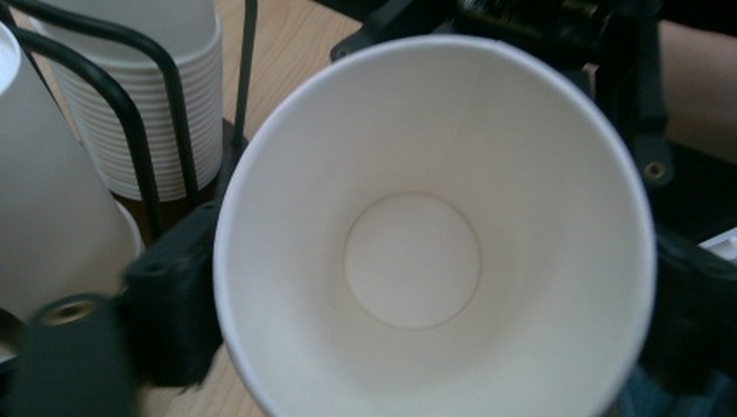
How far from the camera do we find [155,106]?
0.173m

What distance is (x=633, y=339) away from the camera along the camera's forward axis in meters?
0.060

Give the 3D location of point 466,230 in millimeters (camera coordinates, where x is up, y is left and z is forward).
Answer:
(-6, -28, 109)

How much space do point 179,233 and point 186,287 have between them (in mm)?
13

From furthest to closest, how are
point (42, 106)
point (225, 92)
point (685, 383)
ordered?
1. point (225, 92)
2. point (42, 106)
3. point (685, 383)

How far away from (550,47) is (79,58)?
15.5 cm

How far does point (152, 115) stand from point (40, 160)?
86 millimetres

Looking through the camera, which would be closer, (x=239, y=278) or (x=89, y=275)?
(x=239, y=278)

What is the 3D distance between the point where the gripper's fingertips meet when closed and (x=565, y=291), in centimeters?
5.0

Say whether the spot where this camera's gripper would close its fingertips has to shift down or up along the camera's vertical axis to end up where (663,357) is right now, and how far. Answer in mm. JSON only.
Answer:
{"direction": "down", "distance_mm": 19}

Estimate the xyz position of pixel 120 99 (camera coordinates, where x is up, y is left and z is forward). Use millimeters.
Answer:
(36, 82, 123)

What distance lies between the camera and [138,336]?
0.205ft

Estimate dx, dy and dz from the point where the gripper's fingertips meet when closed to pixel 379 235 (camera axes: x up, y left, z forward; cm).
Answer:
(-0.1, 0.6, 0.1)

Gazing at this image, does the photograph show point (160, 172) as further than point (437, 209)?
Yes

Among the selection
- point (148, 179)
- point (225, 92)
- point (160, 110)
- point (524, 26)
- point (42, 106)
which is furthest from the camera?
point (225, 92)

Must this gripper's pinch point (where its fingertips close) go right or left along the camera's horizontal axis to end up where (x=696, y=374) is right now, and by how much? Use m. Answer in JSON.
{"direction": "right", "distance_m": 0.045}

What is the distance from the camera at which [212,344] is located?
72 millimetres

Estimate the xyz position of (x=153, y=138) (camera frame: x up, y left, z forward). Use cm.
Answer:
(3.5, 10.7, 18.7)

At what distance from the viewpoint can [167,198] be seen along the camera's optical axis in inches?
8.89

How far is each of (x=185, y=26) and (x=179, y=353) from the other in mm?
146

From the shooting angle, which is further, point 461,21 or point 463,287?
point 461,21

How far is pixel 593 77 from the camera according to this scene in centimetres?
13.3

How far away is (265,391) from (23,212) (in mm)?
86

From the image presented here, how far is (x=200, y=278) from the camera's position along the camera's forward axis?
0.066 meters

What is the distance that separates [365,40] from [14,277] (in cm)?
13.3

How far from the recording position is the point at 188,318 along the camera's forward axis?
64 mm

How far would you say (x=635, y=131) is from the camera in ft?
0.381
